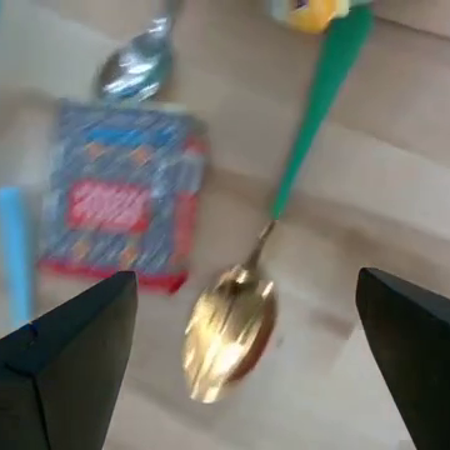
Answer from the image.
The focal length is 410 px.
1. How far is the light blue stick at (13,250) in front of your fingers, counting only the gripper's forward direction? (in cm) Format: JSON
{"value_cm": 11.2}
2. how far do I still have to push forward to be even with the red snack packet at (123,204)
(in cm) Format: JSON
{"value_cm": 7.5}
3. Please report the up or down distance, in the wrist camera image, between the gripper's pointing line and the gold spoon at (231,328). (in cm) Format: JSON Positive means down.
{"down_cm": 5.8}
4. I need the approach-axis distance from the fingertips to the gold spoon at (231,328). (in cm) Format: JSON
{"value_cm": 6.5}
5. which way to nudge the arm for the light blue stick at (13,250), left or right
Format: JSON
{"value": "left"}
